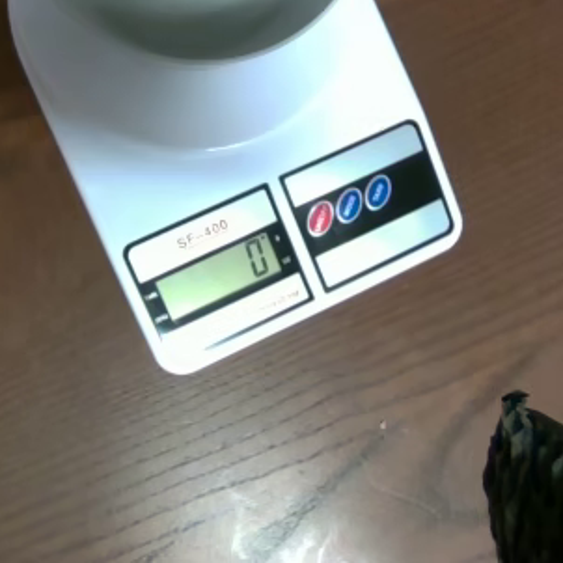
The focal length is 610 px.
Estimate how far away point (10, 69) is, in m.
0.270
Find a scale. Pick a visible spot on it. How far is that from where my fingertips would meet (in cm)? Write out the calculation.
Where the fingertips would meet: at (203, 441), depth ~ 9.5 cm
Scale: at (224, 172), depth ~ 25.6 cm
Forward = object depth - fingertip depth = 25.6 - 9.5 = 16.1 cm
Right of the fingertips ~ 0.7 cm
Down from the fingertips ~ -5.7 cm
Straight-line distance = sqrt(forward**2 + right**2 + down**2) = sqrt(16.1**2 + 0.7**2 + (-5.7)**2) = 17.1 cm
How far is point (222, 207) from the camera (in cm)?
25.7
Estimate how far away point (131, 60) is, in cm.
22.6
